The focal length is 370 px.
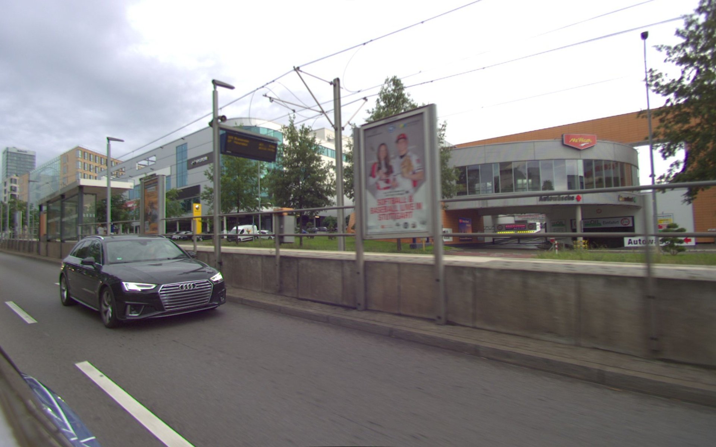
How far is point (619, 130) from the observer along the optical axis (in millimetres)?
50537

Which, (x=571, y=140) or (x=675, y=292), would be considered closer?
(x=675, y=292)

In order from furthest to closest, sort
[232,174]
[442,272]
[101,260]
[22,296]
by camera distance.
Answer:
[232,174], [22,296], [101,260], [442,272]

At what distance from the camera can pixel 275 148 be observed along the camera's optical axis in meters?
10.5

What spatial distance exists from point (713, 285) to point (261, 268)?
23.1 ft

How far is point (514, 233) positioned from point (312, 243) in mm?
44812

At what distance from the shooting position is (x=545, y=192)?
170 inches

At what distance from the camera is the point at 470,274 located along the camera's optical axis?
492cm

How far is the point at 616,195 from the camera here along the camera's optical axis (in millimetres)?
41221

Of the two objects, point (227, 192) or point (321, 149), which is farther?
point (227, 192)

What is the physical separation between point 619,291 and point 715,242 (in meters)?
57.9

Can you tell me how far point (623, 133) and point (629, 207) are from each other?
10.8 meters

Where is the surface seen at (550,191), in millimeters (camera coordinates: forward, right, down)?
(4254, 2262, -344)

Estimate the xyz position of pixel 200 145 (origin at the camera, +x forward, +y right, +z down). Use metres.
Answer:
(72.91, -29.76, -14.64)

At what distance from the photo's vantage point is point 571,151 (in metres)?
40.0

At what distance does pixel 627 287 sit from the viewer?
151 inches

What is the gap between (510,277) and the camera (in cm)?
461

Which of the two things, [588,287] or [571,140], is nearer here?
[588,287]

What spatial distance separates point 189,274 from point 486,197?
5857mm

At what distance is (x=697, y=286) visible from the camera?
11.6 ft

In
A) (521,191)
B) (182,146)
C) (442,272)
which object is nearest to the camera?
(521,191)

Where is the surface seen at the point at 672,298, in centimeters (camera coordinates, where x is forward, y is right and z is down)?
(362, 311, 72)

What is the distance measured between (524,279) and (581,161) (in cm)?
4261
